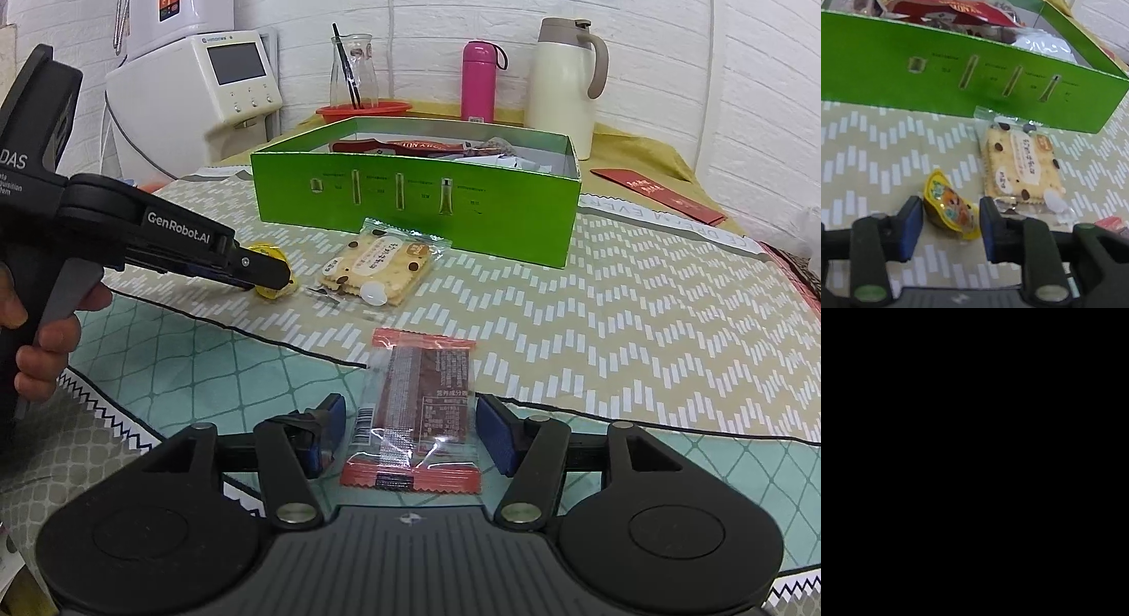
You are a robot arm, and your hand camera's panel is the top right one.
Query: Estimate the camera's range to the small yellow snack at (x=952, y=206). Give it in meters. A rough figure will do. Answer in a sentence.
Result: The small yellow snack at (x=952, y=206) is at a depth of 0.16 meters.
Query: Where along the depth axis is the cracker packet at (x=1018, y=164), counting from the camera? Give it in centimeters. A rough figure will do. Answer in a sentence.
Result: The cracker packet at (x=1018, y=164) has a depth from the camera of 21 centimeters.
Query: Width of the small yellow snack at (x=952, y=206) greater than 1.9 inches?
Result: no
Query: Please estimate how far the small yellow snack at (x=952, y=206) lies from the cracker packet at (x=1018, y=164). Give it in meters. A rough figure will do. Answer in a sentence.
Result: Measured point to point, the small yellow snack at (x=952, y=206) and the cracker packet at (x=1018, y=164) are 0.07 meters apart.
